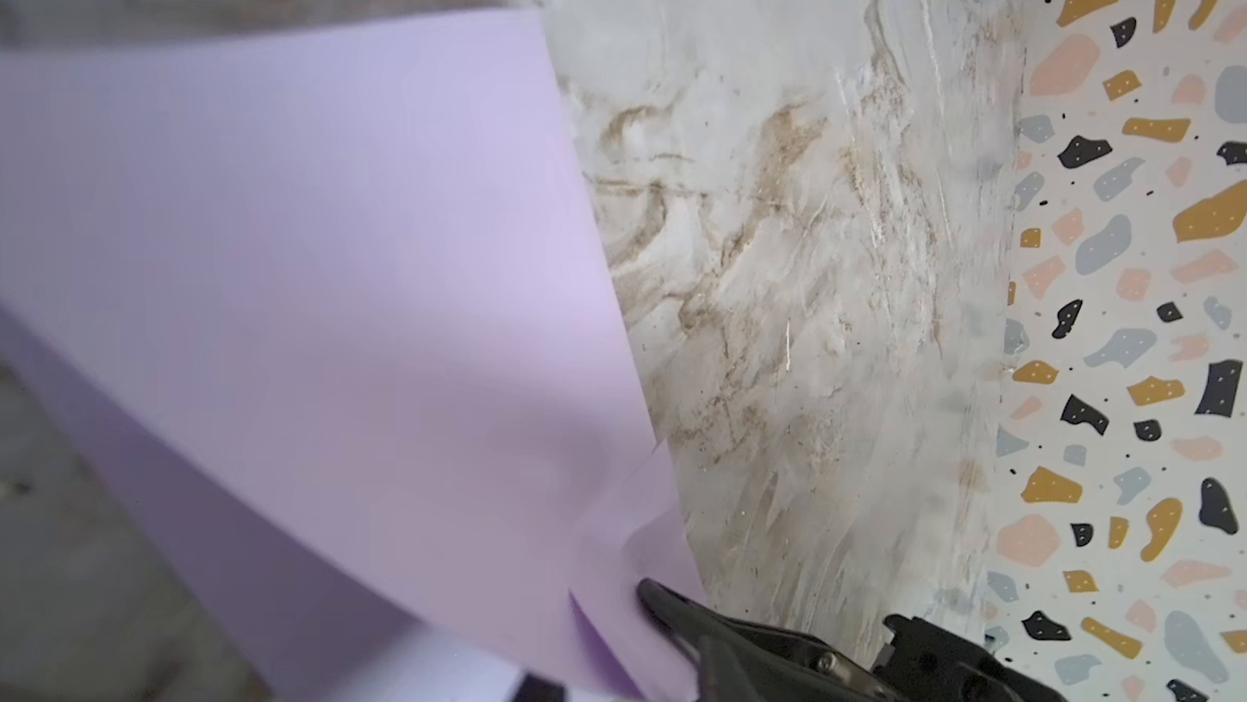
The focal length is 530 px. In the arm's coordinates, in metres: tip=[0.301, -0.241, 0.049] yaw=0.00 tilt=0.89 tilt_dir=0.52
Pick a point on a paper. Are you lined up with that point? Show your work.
Paper: at (267, 248)
Going straight down, the gripper lands at: (521, 619)
Offset right in the picture ≈ -0.043 m
Offset up in the picture ≈ 0.071 m
Picture right, in the arm's axes = (cos(yaw), sin(yaw)) = (cos(0.00), sin(0.00)) = (1.000, 0.000)
Picture up, in the arm's axes = (-sin(yaw), cos(yaw)) = (0.000, 1.000)
Move = offset right × picture right + offset up × picture up = -0.043 × (1.000, 0.000) + 0.071 × (0.000, 1.000) = (-0.043, 0.071) m
Target = tip + move = (0.301, -0.241) + (-0.043, 0.071) = (0.258, -0.170) m
Length of the move = √((-0.043)² + 0.071²) = 0.083 m
Lined up (within 0.02 m)? 0.083 ≥ 0.02, so no
